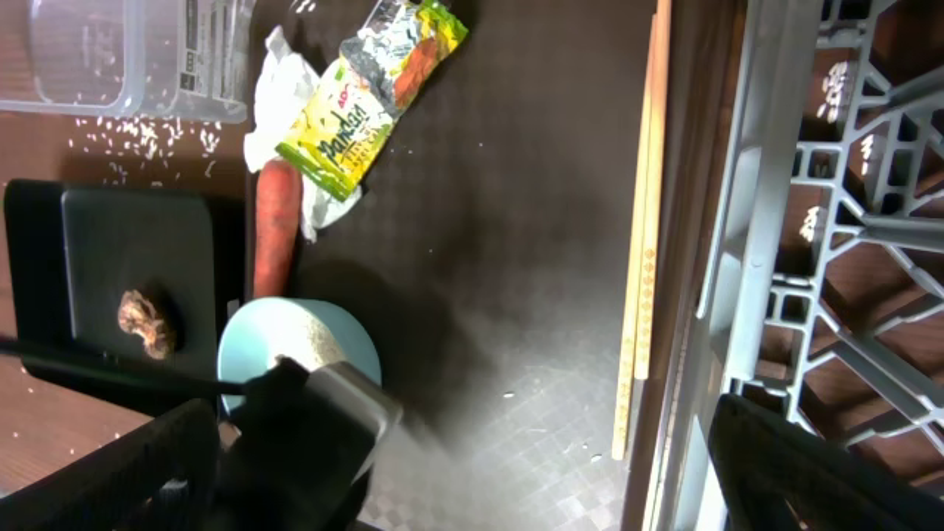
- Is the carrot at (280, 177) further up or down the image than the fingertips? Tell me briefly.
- In the image, the carrot at (280, 177) appears further up.
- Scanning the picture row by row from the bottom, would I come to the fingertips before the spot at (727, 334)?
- Yes.
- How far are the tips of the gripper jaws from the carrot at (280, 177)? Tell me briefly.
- Distance from the fingertips to the carrot: 10.8 inches.
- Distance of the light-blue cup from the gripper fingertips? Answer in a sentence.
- Measured at the fingertips, my distance to the light-blue cup is 10.5 inches.
